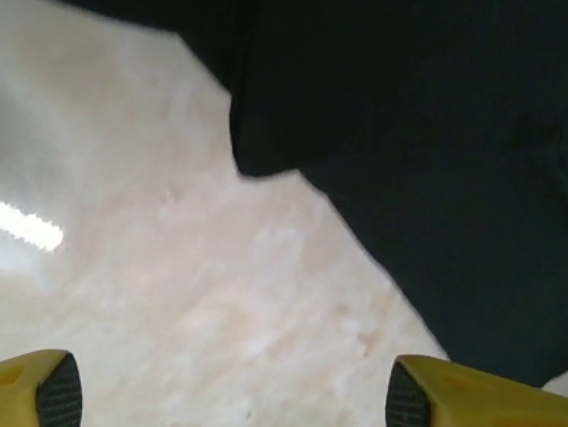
Which one's further back, the surface at (374,58) or the surface at (448,412)?

The surface at (374,58)

how far is it the black t-shirt located at (465,46) to the surface at (448,412)

102 millimeters

What's the camera's distance to the black t-shirt located at (465,46)?

145 millimeters

For this image, determine the depth of the surface at (292,407).

259 millimeters

Quick sanity check: the surface at (448,395) more than 40 millimeters out from the camera? Answer yes or no.

Yes

Which is closer: the surface at (132,50), the surface at (285,244)?

The surface at (132,50)

